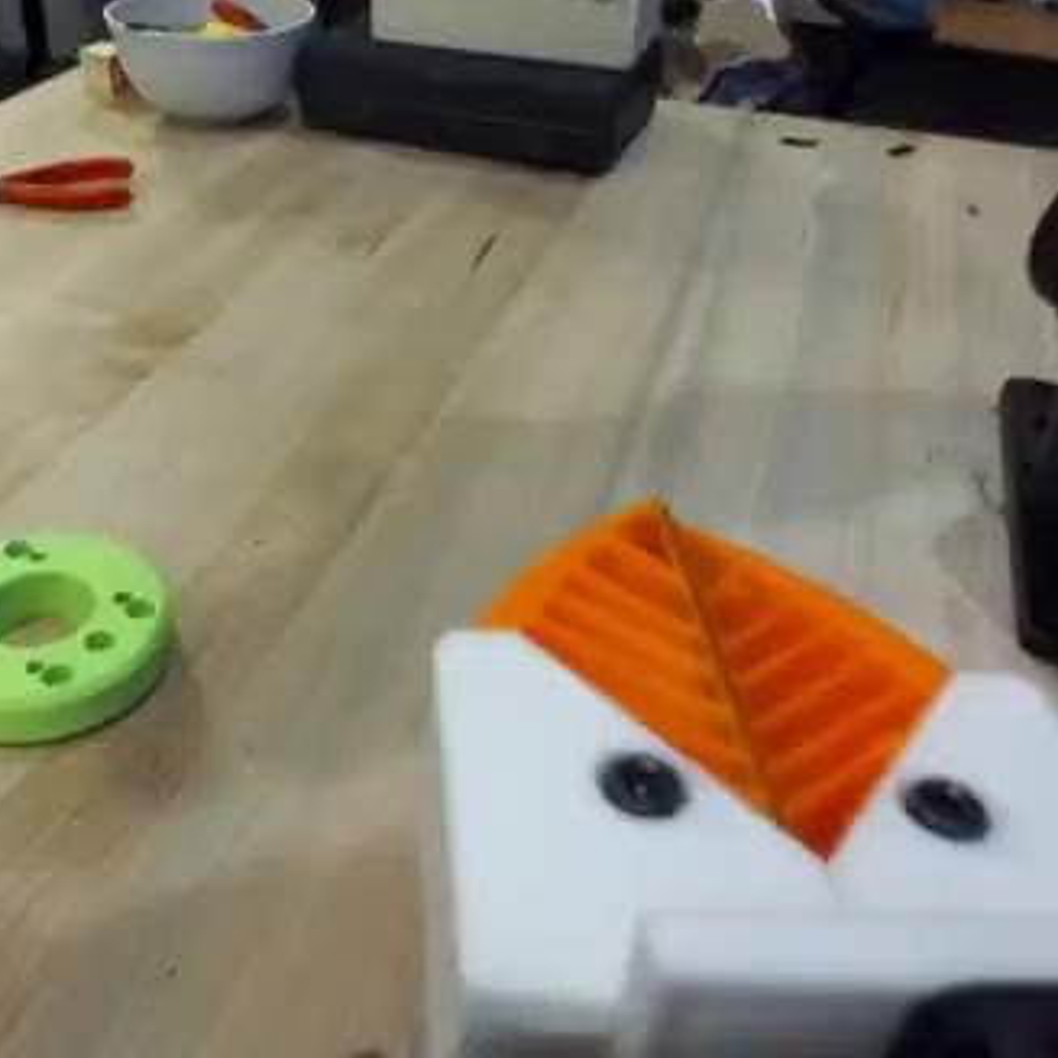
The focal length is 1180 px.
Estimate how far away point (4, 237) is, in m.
0.695
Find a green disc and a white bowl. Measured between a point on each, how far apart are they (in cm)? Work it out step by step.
Green disc: at (40, 622), depth ≈ 41.3 cm
White bowl: at (205, 76), depth ≈ 81.7 cm
Gap across the image ≈ 33.3 cm
Depth gap = 81.7 - 41.3 = 40.4 cm
Total distance = √(gap across the image² + depth gap²) = √(33.3² + 40.4²) = 52.4 cm
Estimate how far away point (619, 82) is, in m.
0.774
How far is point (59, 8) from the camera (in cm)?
276.7
